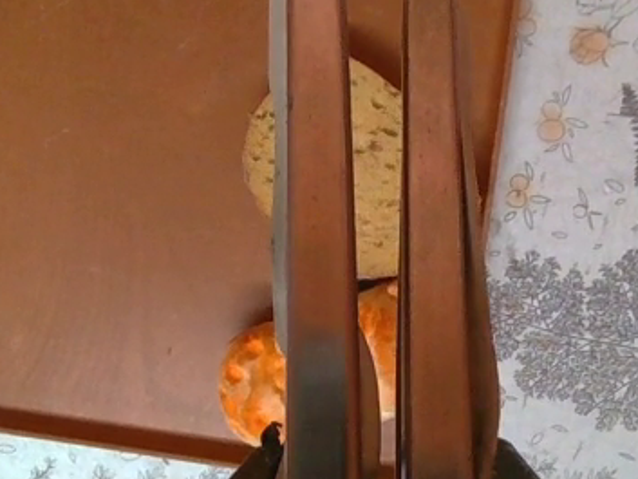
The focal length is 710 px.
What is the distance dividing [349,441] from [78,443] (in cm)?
31.7

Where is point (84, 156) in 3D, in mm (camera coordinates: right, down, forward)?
(-116, -41, 355)

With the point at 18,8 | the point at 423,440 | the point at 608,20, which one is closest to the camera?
the point at 423,440

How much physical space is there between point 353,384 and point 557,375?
296mm

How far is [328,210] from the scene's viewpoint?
78 mm

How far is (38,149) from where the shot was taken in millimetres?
357

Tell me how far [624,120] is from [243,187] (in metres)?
0.188

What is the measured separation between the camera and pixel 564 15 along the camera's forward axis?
1.084ft

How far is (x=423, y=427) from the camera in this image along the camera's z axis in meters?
0.073

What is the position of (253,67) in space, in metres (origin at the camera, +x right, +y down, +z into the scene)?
(-0.031, -0.083, 0.342)

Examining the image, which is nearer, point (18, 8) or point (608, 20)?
point (608, 20)

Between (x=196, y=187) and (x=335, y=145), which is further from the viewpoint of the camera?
(x=196, y=187)

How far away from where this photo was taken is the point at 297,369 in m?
0.075

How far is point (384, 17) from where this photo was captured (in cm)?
33.4

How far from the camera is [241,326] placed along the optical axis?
353 millimetres

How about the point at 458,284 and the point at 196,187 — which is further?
the point at 196,187

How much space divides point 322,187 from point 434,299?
18mm

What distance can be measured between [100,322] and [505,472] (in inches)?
12.41

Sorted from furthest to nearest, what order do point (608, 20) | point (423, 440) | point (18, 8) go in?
point (18, 8) > point (608, 20) > point (423, 440)

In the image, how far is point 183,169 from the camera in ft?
1.149

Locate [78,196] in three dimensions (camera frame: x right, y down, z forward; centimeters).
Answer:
(-11.9, -2.1, 35.7)

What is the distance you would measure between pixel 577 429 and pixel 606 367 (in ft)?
0.112

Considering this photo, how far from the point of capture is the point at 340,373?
74 millimetres
